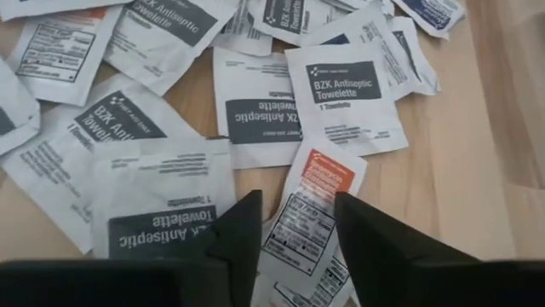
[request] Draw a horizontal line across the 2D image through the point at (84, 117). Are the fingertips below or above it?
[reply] below
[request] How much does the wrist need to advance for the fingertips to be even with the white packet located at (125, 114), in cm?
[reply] about 1.1 cm
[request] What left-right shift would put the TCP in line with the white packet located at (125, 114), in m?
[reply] 0.068 m left
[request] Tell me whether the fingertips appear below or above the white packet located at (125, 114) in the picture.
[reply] below
